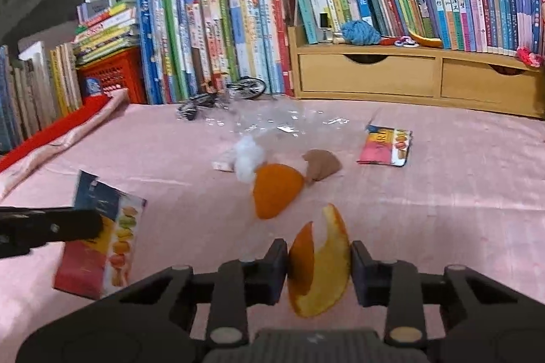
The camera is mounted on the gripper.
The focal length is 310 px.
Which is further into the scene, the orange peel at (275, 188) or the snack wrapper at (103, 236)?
The orange peel.
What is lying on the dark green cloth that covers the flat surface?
The cloth is pink, not green.
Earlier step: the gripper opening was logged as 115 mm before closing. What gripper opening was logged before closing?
115 mm
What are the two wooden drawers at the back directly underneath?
A row of books
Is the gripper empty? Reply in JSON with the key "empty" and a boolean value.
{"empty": false}
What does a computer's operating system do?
It manages the computer's hardware and lets other programs run on it.
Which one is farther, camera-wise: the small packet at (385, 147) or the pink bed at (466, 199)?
The small packet.
